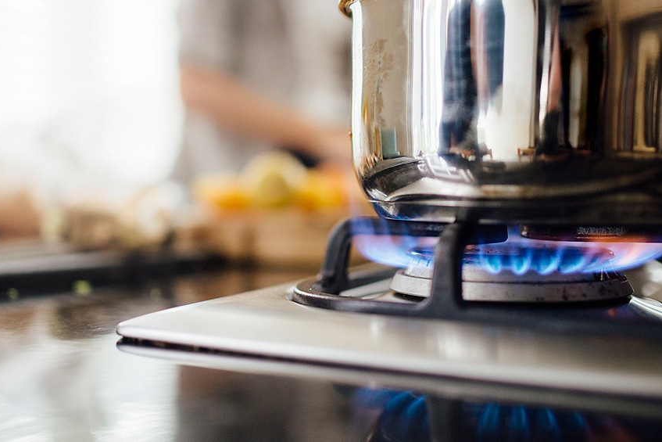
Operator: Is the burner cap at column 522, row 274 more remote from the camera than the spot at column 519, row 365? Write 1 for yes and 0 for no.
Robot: 1
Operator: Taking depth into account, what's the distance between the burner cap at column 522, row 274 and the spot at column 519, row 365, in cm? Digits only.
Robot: 6
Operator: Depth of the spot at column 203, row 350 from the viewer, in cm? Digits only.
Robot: 30
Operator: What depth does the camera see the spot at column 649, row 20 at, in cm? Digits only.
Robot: 28
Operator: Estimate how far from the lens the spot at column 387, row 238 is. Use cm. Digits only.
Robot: 38
